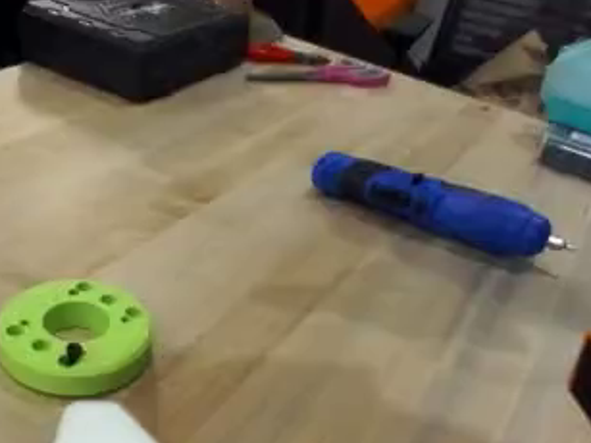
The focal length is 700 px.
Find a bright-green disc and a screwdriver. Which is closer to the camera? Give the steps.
Bright-green disc: pixel (87, 312), depth ≈ 42.3 cm
Screwdriver: pixel (468, 214), depth ≈ 57.3 cm
Comparison: 42.3 < 57.3
Closer to the camera: bright-green disc
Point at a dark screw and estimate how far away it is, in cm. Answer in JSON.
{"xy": [74, 349], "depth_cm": 37.9}
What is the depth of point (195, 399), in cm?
40.1
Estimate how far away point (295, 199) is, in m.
0.618
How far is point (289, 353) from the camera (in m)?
0.446
